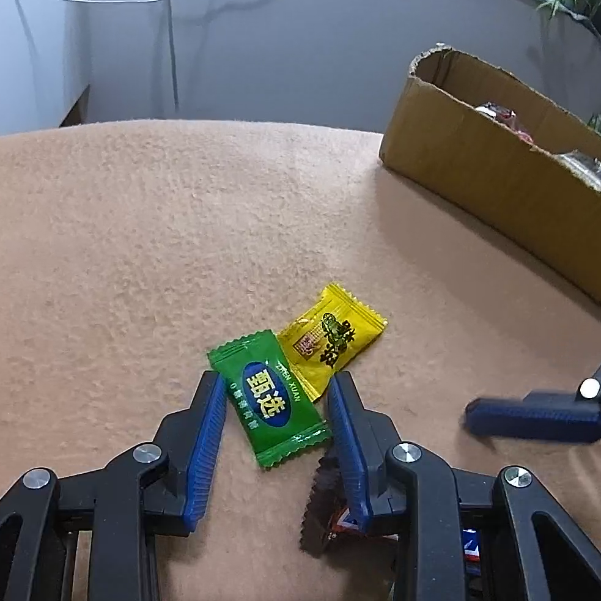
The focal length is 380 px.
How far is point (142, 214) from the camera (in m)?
0.164
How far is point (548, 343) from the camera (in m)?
0.153
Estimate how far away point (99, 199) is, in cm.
16.7
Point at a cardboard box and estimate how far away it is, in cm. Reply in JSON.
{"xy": [438, 156], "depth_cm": 18.7}
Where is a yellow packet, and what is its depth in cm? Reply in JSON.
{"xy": [323, 341], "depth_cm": 12.7}
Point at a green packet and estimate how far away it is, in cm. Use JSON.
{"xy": [279, 418], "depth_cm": 11.3}
